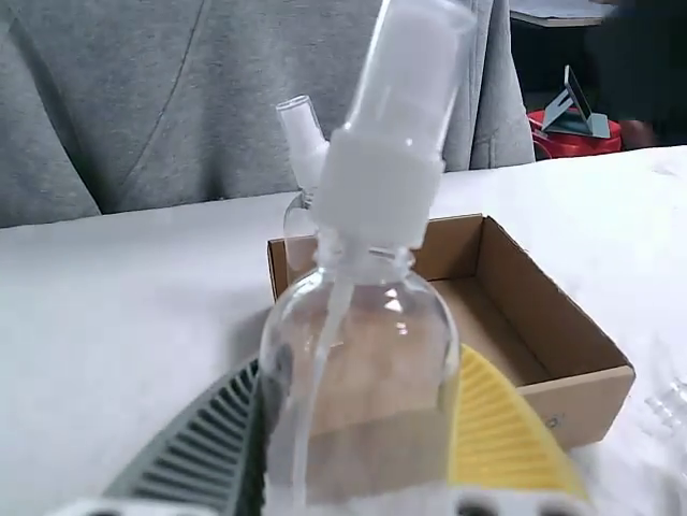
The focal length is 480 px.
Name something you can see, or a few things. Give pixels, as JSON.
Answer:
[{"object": "clear bottle", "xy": [360, 367]}]

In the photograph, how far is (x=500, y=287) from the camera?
13.25 inches

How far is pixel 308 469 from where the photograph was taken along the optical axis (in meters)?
0.096

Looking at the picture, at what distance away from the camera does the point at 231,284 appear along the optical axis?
371 millimetres

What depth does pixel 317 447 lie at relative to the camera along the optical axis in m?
0.094

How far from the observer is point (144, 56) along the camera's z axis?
0.393 metres

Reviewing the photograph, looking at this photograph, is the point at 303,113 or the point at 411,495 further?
the point at 303,113

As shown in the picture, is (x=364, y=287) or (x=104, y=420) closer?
(x=364, y=287)

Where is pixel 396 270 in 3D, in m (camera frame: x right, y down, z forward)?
(0.010, 0.002, 0.092)

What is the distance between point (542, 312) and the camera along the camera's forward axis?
0.294 m

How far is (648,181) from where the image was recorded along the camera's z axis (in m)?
0.495

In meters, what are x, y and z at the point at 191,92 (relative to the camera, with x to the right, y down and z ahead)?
(-0.132, -0.143, 0.416)

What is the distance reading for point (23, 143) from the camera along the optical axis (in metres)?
0.411

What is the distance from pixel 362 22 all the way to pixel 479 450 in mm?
407

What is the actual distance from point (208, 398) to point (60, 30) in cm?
39.1

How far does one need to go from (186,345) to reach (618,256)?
33.3 cm

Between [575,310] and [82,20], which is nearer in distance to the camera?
[575,310]

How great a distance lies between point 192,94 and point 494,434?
0.404 m
